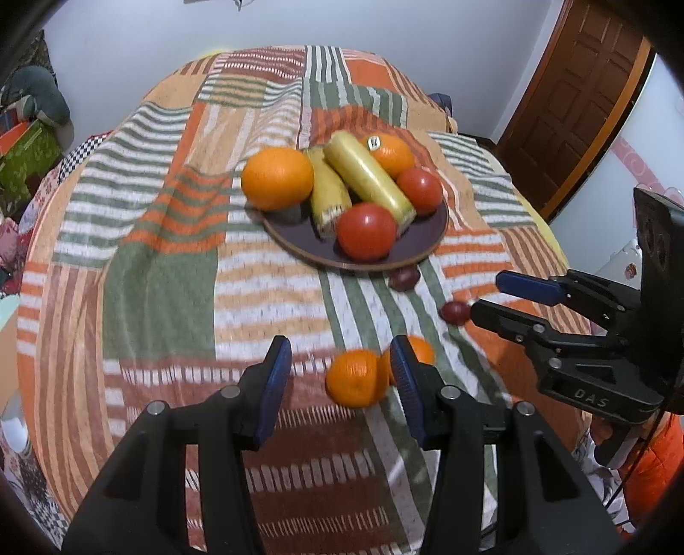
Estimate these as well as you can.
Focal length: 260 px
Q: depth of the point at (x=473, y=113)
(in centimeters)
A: Somewhere near 153.7 centimeters.
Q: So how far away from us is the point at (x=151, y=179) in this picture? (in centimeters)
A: It's about 24.0 centimeters away.
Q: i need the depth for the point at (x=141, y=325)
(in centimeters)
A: About 14.9 centimeters from the camera.
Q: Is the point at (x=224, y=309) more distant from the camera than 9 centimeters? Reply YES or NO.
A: YES
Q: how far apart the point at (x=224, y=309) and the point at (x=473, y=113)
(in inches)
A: My estimate is 84.3 inches.
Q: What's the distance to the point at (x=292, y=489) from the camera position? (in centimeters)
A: I'd estimate 11.1 centimeters.
